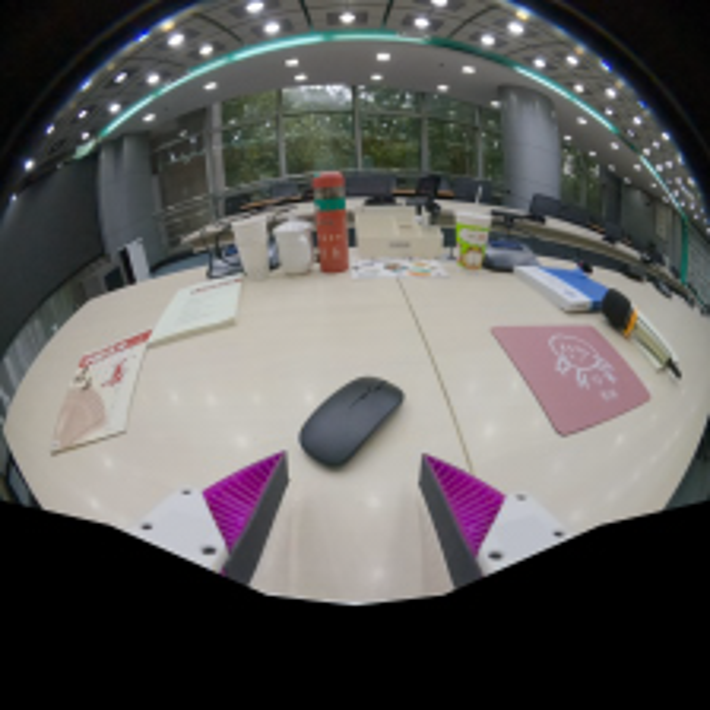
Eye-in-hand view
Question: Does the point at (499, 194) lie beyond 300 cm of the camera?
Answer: Yes

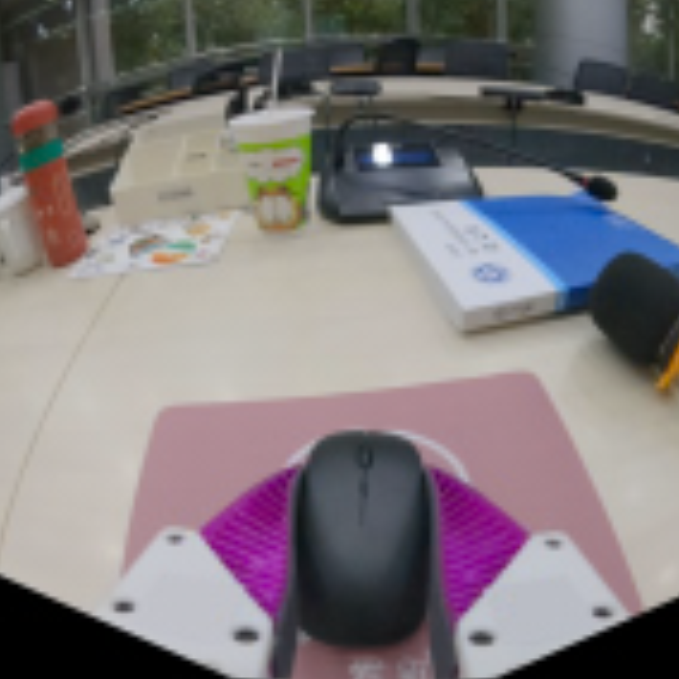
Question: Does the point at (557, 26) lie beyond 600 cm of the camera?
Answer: No

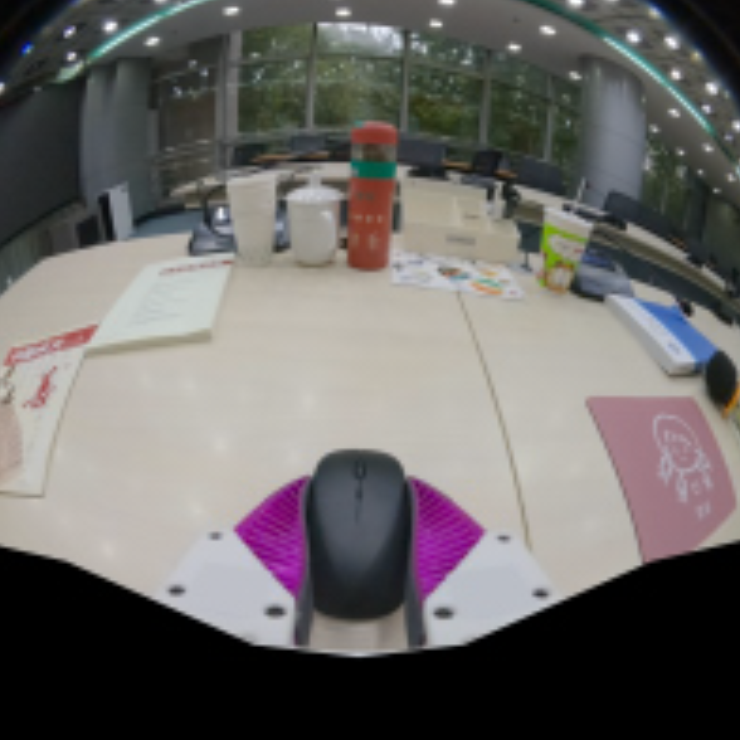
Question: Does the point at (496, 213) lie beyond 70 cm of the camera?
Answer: No

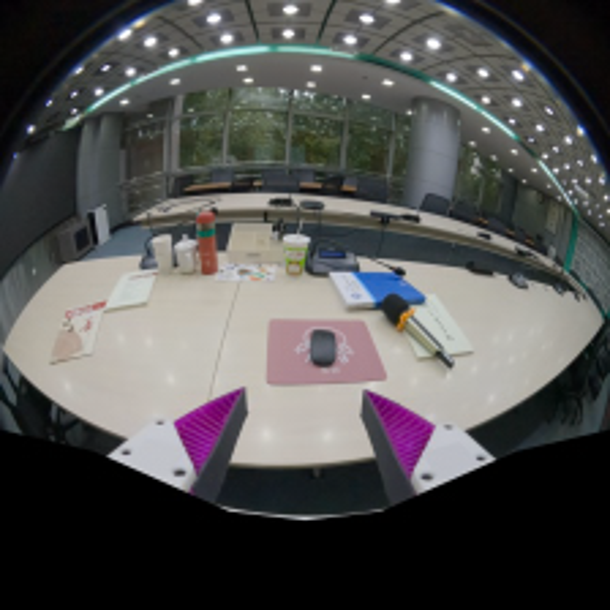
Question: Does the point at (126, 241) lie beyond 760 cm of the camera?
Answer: No

